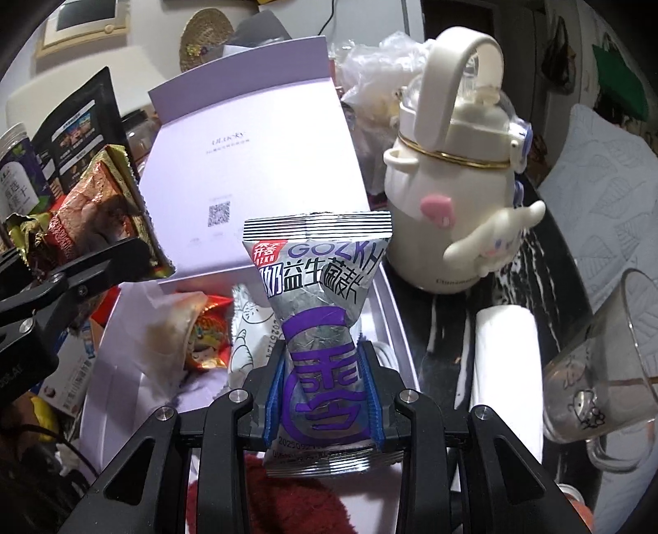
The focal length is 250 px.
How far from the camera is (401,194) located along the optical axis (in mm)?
150

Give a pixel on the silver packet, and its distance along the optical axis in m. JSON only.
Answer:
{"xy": [318, 295], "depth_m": 0.083}

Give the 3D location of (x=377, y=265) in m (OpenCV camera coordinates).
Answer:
(0.022, -0.006, 0.100)

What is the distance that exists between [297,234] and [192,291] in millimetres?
125

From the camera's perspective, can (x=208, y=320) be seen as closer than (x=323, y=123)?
Yes

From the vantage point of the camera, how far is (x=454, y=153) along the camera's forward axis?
0.367 ft

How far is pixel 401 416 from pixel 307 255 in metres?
0.07

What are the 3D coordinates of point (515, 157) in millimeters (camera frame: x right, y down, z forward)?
(108, -69, 100)

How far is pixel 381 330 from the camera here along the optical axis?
15.8 cm

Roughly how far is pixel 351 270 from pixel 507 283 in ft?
0.65

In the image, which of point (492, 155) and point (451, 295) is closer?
point (492, 155)

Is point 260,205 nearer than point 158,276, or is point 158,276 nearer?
point 158,276

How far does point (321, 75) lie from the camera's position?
221mm

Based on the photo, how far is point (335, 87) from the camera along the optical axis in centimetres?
21.7

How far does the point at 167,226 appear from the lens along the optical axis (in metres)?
0.19

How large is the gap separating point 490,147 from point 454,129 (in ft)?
0.08

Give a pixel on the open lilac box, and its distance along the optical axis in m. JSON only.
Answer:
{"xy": [395, 312], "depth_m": 0.133}

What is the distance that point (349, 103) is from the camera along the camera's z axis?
207 millimetres

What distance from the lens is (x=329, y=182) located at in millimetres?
180
